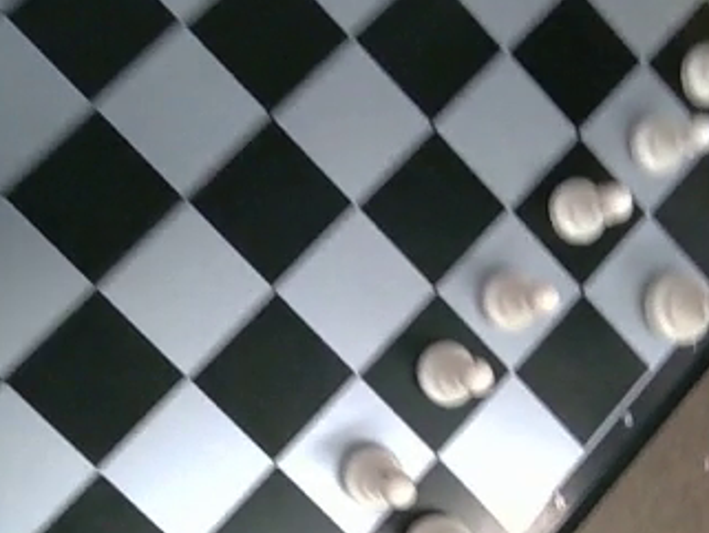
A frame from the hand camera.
the white pawn at pixel (586, 208) depth from viewpoint: 0.236 meters
the white pawn at pixel (586, 208) breadth: 0.016 meters
